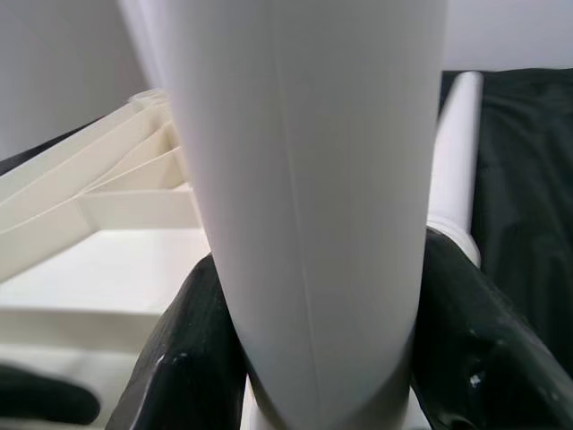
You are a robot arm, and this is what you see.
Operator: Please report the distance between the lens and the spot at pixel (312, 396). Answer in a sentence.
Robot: The depth is 0.062 metres.
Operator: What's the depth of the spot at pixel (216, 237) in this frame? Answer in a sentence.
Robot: Its depth is about 0.056 metres.
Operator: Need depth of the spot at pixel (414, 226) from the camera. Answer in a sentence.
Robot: The spot at pixel (414, 226) sits about 0.054 metres away.
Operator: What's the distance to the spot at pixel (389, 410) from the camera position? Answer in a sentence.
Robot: I'd estimate 0.065 metres.
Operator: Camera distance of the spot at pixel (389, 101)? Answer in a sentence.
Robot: The depth is 0.051 metres.
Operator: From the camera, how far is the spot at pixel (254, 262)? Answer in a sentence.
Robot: I'd say 0.055 metres.
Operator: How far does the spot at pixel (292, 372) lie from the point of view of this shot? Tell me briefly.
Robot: Maybe 0.062 metres.
